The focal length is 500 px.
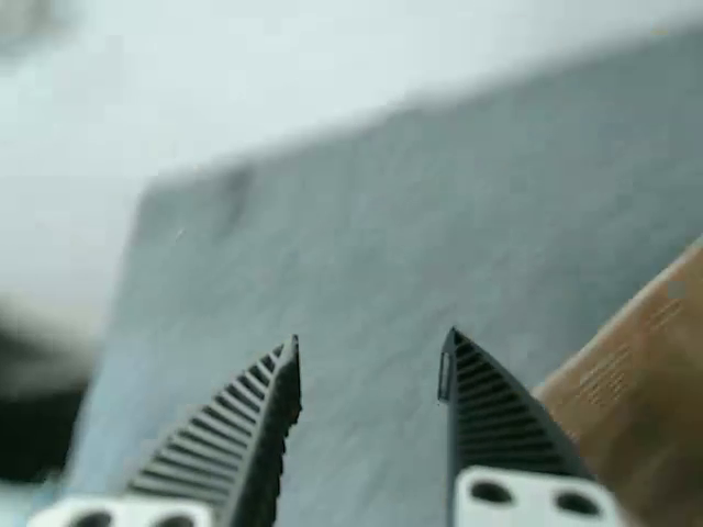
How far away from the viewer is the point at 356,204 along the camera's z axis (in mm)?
418

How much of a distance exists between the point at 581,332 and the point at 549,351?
0.080 ft

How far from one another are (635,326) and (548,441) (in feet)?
0.518

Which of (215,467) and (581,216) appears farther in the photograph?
(581,216)

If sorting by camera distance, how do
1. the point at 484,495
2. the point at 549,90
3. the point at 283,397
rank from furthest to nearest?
the point at 549,90 → the point at 283,397 → the point at 484,495

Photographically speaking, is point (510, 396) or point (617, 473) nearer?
point (510, 396)

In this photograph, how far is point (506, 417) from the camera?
95 mm

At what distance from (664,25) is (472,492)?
1.505 ft

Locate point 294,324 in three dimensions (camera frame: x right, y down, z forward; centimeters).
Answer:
(-3.7, 5.1, 39.3)

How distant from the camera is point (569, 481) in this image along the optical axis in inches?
3.09

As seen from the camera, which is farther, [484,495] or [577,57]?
[577,57]

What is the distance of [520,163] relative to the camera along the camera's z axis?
1.272ft

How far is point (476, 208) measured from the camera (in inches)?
15.11

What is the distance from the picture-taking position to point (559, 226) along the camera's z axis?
36.0 centimetres

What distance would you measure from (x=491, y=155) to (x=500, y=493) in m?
0.354

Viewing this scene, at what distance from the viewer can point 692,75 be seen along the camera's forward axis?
14.81 inches

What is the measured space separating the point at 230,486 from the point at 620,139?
38.9 cm

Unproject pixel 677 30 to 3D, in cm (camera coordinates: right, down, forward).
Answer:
(26.7, -18.2, 39.5)

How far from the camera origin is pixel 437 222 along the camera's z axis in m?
0.389

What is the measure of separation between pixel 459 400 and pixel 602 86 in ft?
1.250

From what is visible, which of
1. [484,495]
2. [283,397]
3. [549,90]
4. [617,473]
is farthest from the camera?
[549,90]

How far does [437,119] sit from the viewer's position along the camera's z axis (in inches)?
16.75

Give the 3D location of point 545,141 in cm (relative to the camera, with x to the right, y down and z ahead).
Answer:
(15.8, -9.2, 38.9)
